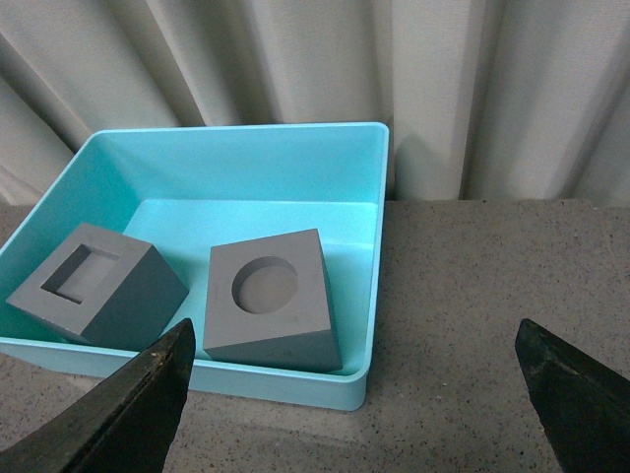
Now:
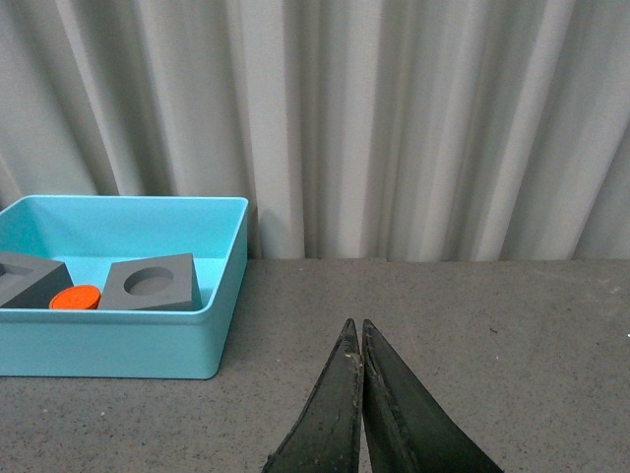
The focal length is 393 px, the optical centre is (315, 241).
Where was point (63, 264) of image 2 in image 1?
[152, 247]
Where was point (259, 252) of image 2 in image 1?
[392, 191]
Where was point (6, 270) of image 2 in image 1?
[90, 250]
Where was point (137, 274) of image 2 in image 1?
[248, 266]
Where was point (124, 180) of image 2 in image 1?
[210, 105]
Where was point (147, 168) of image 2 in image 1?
[237, 80]
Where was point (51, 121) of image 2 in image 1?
[97, 27]
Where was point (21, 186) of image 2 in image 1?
[88, 123]
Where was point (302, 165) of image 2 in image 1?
[480, 63]
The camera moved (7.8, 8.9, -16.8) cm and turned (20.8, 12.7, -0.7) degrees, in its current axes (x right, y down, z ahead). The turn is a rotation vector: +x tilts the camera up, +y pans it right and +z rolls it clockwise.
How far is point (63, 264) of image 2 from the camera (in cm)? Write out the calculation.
Match in image 1: (152, 247)
Lens distortion: small
Without the rotation = (152, 247) rotated by (-20.8, -12.7, 0.7) degrees = (16, 406)
Disparity in y = 406 - 264 = 142 px
Pixels from centre = 406 - 241 = 165 px
Depth = (focal length * move down - pixels from centre * move ahead) / disparity = (393 * 8.9 - 165 * (-16.8)) / 142 = (3497.7 - (-2772)) / 142 = 6269.7 / 142 = 44.2 cm
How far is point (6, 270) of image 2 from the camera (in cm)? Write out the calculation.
Match in image 1: (90, 250)
Lens distortion: small
Without the rotation = (90, 250) rotated by (-20.8, -12.7, 0.7) degrees = (-75, 413)
Disparity in y = 413 - 270 = 143 px
Pixels from centre = 413 - 241 = 172 px
Depth = (focal length * move down - pixels from centre * move ahead) / disparity = (393 * 8.9 - 172 * (-16.8)) / 143 = (3497.7 - (-2889.6)) / 143 = 6387.3 / 143 = 44.7 cm
